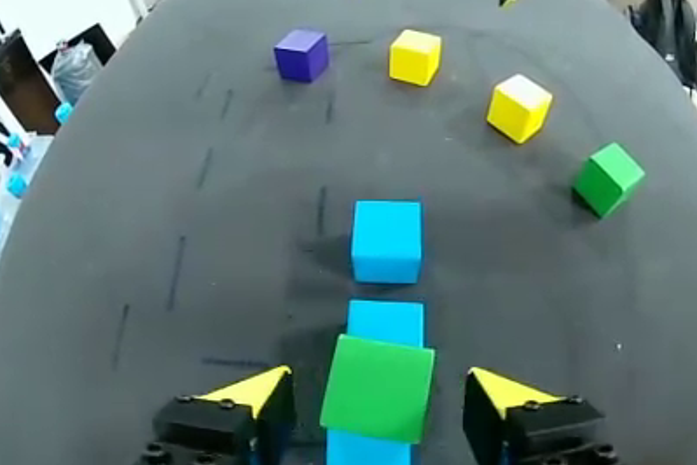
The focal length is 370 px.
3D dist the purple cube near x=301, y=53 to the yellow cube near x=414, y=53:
83 millimetres
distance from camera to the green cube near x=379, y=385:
103 millimetres
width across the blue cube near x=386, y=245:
31 millimetres
